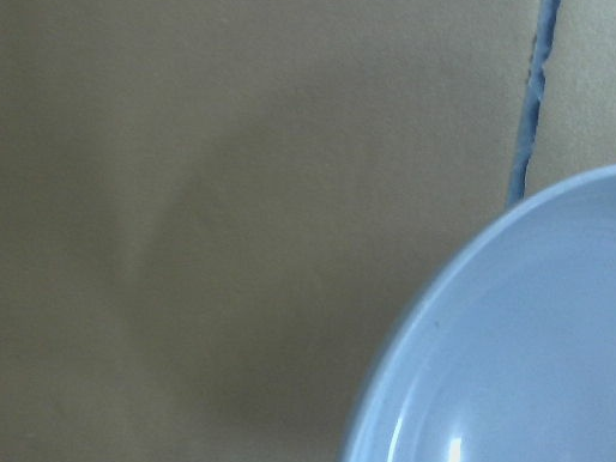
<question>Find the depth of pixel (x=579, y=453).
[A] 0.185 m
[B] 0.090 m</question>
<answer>[A] 0.185 m</answer>
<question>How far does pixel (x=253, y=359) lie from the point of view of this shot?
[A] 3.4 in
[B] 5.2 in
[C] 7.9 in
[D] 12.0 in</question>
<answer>[C] 7.9 in</answer>
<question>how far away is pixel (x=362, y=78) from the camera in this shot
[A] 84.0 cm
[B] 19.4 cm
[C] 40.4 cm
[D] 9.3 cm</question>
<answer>[B] 19.4 cm</answer>
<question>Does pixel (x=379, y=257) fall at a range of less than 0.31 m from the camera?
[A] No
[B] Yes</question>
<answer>[B] Yes</answer>
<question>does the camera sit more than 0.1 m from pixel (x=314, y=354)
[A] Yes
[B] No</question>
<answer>[A] Yes</answer>
